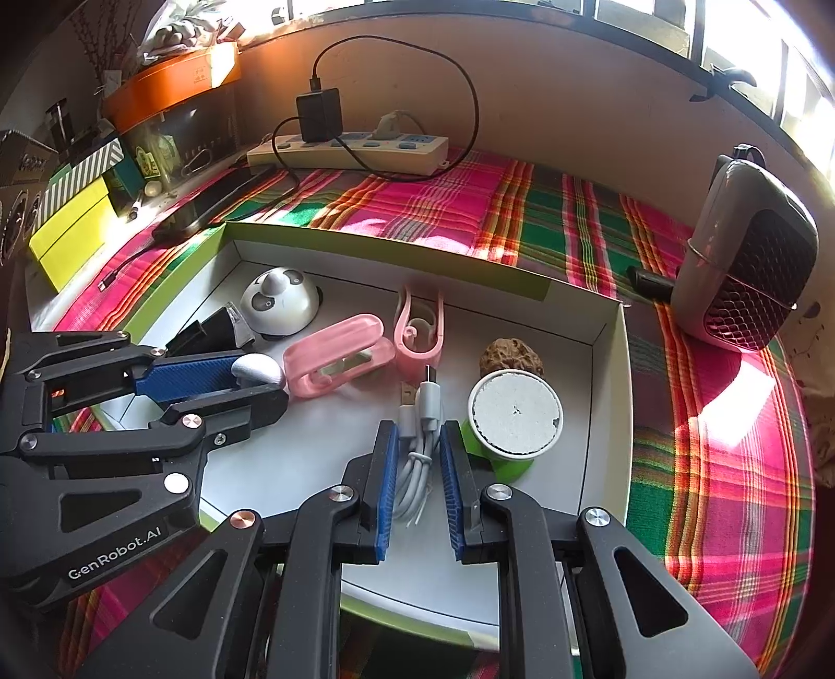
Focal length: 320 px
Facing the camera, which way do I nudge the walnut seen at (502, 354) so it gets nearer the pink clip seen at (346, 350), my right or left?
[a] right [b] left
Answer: [a]
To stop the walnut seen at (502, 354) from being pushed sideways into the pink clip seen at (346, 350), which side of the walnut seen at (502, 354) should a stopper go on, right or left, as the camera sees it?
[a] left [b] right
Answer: [a]
